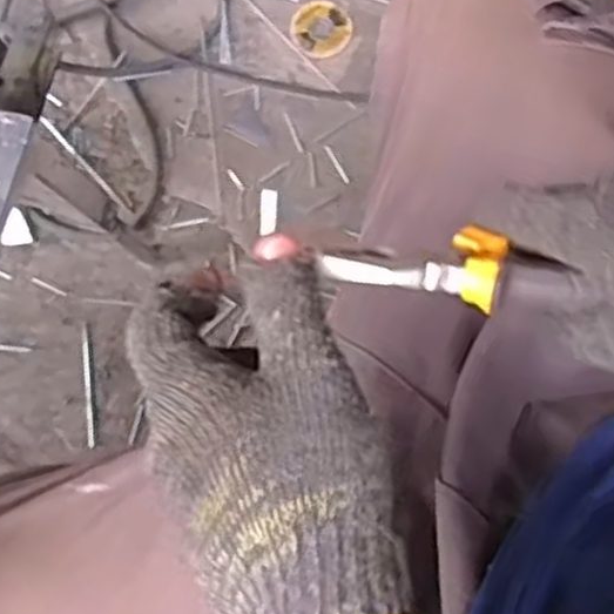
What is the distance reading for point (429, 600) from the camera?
45.7 cm

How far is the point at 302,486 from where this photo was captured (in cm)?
31.5

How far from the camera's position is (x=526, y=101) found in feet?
1.77

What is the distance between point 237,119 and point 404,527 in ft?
1.79

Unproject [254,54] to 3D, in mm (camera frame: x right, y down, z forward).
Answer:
(-55, -261, 927)

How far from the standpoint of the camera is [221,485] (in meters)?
0.32

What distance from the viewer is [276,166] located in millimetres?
912

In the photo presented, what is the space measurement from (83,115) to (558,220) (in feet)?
2.11

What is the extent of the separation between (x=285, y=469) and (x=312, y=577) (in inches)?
1.33

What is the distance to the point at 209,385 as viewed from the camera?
0.34 m

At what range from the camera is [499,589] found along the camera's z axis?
1.414 feet

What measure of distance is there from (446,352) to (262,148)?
465 mm

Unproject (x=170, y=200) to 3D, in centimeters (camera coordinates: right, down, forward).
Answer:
(-13.4, -10.7, 91.0)

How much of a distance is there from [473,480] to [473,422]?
2.8cm

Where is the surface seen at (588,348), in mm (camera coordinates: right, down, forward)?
(117, 16, 388)

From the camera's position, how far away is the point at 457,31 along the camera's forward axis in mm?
564

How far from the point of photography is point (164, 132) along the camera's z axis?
0.92 meters
